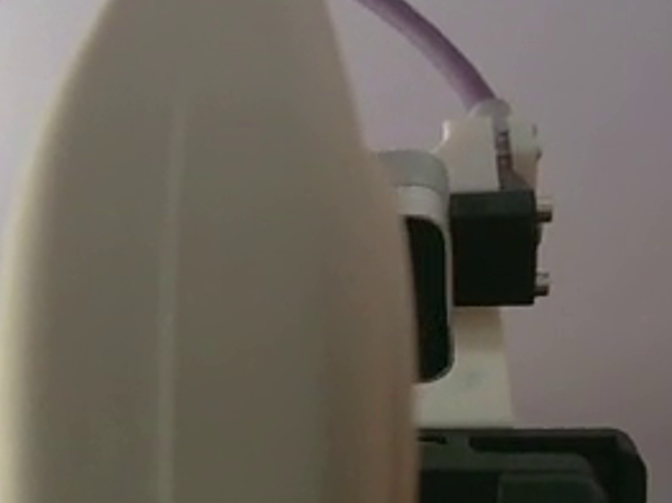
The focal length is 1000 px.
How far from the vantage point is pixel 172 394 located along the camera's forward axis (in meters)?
0.07

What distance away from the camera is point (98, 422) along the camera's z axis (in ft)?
0.21

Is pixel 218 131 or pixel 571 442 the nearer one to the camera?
pixel 218 131

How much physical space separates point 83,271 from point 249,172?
14 millimetres

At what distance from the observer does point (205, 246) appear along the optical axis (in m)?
0.07

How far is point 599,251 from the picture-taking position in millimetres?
728

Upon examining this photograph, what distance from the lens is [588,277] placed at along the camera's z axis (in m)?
0.73

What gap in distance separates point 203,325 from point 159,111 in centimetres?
1.8

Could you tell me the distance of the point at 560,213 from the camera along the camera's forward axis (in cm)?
72.2

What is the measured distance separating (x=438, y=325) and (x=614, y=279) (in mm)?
551

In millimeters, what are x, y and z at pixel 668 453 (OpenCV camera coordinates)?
(239, 147, 751)

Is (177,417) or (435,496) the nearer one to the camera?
(177,417)

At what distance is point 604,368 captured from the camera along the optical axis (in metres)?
0.74

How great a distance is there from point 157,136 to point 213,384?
2.0 centimetres

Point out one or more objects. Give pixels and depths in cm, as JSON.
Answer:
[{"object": "case", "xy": [192, 450], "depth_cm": 6.5}]

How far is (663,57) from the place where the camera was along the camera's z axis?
27.85 inches

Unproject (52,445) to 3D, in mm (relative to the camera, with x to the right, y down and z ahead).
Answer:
(-19, 13, 66)

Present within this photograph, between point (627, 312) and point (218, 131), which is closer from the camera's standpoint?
point (218, 131)
